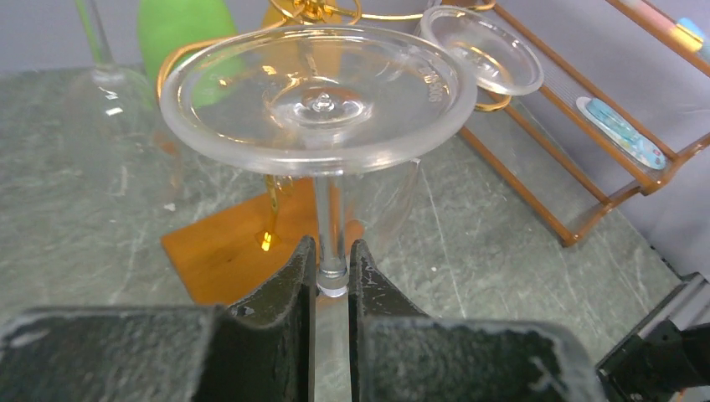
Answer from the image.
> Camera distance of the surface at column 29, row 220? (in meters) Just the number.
0.391
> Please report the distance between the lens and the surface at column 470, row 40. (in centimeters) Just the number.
19.0
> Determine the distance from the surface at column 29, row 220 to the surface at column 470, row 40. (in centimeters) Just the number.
47.5
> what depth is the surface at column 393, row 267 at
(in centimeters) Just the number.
50.0
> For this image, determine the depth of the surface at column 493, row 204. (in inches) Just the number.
24.7
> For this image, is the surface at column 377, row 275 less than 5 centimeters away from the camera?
no
